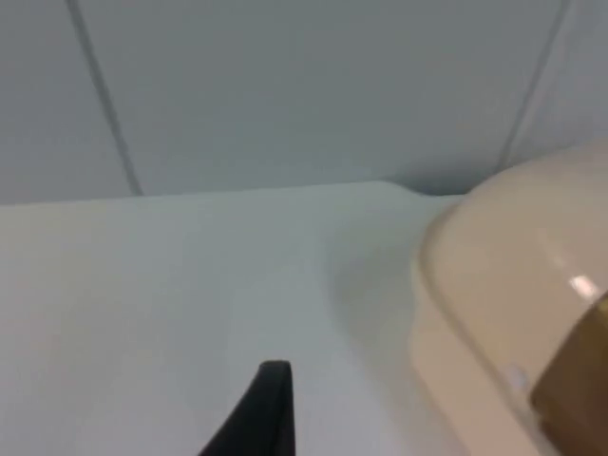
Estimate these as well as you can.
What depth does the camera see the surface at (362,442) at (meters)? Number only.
0.472
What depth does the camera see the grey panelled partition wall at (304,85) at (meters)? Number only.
0.531
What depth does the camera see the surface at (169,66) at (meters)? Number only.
0.493
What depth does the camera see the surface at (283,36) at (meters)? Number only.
0.485
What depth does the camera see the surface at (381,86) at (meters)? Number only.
0.546
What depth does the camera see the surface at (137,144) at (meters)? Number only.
0.562
